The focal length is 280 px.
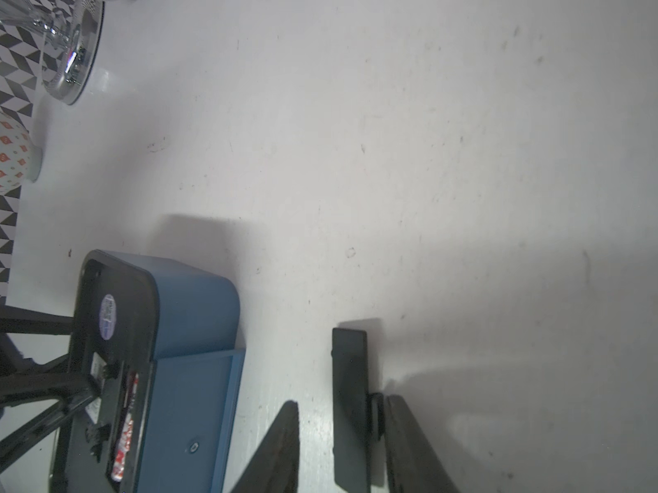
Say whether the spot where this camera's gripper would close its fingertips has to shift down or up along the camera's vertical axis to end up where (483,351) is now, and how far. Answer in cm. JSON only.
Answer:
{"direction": "up", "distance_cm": 2.3}

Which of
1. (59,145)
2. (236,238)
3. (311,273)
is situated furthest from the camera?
(59,145)

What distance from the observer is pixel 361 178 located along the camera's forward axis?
117 mm

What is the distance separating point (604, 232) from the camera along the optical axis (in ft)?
0.259

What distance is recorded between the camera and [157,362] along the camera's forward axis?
10.3cm

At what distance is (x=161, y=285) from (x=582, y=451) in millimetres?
145

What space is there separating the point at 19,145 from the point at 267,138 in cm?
45.4

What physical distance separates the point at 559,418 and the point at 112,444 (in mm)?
171

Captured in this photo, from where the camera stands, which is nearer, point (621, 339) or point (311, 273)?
point (621, 339)

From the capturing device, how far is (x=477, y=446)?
8.4cm

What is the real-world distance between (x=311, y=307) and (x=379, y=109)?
0.272ft

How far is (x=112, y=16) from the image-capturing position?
29.7cm

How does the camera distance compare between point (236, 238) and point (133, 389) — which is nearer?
point (133, 389)

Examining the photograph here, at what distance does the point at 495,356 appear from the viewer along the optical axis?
86mm

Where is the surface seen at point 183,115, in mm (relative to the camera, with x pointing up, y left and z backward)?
(89, 106, -196)

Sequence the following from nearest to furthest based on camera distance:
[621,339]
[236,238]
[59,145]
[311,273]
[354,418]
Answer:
[621,339]
[354,418]
[311,273]
[236,238]
[59,145]

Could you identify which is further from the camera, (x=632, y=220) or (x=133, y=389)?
(x=133, y=389)

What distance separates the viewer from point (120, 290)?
0.415 feet

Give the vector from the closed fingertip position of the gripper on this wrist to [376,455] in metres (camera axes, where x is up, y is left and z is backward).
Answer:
(-0.014, -0.021, 0.000)

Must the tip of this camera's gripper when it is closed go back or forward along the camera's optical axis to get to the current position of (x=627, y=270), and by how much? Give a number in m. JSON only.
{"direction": "back", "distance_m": 0.018}

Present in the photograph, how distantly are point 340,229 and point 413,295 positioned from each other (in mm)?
39

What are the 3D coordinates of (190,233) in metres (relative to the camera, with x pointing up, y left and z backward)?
(0.007, 0.090, -0.172)

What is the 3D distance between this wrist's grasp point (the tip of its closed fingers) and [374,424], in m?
0.021

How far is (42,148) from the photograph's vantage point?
0.386 metres

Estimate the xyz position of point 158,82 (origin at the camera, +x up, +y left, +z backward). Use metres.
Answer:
(0.127, 0.142, -0.223)

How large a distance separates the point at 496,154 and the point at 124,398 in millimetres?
172

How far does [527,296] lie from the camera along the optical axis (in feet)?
0.278
